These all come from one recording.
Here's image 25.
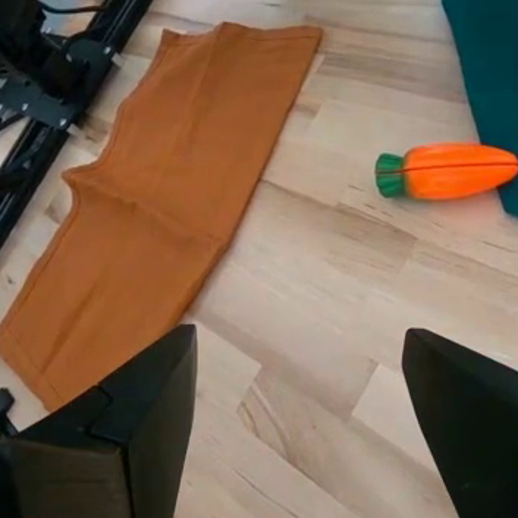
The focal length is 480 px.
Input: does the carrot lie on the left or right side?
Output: Right
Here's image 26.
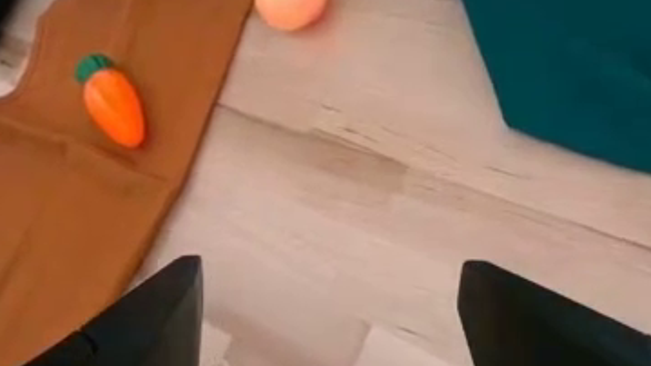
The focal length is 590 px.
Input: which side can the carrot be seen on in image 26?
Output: Left
